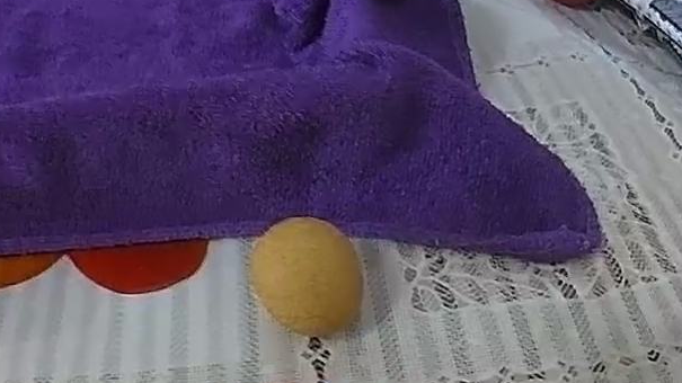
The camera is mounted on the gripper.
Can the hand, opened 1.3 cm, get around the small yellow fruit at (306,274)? No
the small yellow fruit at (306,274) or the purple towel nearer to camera small yellow fruit
